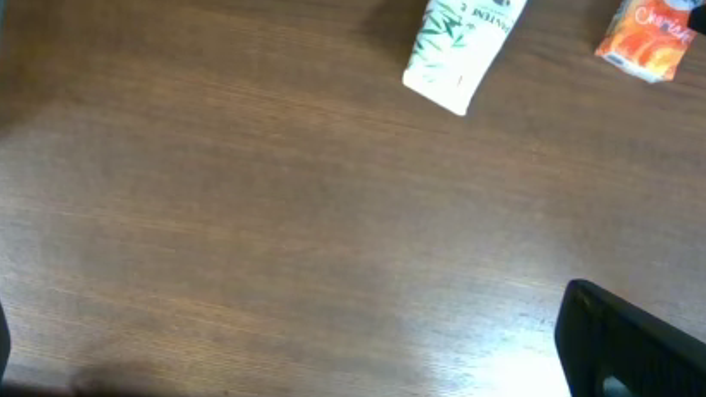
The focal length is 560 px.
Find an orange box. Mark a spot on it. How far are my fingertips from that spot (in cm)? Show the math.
Where the fingertips would meet: at (282, 315), depth ≈ 9.5 cm
Orange box: at (650, 36), depth ≈ 40.0 cm
Ahead = object depth − fingertip depth = 40.0 − 9.5 = 30.5 cm
Right of the fingertips ≈ 26.3 cm
Down from the fingertips ≈ -9.3 cm
Straight-line distance = √(ahead² + right² + down²) = √(30.5² + 26.3² + (-9.3)²) = 41.3 cm
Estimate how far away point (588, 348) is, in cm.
8.6
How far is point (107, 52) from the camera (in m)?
0.412
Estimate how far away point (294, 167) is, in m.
0.422
